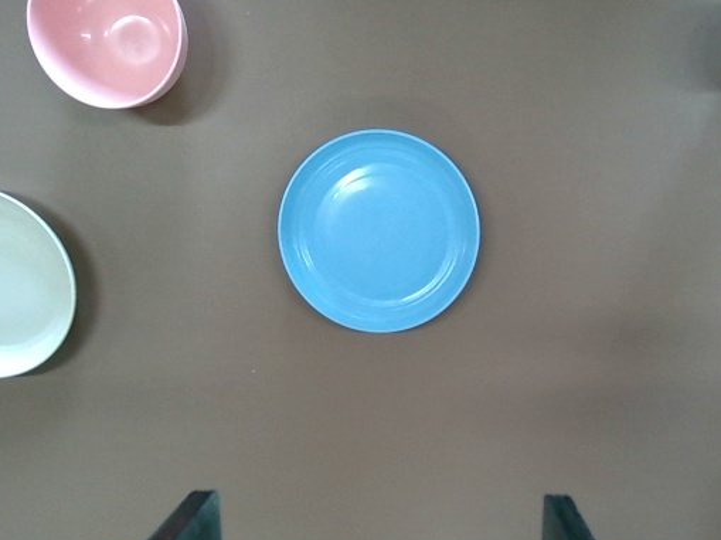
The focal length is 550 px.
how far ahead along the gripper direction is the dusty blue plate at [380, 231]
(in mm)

410mm.

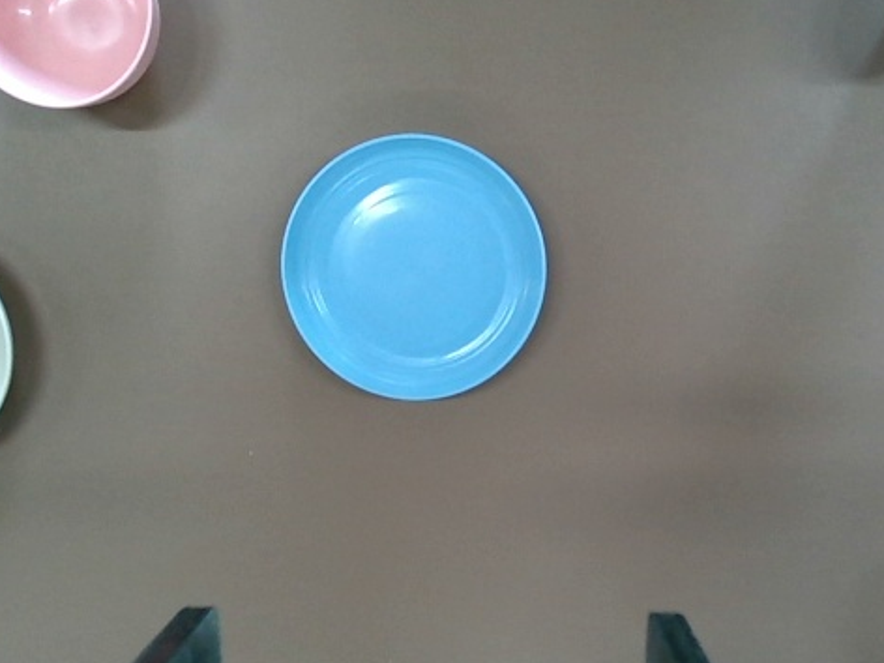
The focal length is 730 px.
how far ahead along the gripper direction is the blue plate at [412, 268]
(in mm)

414mm.

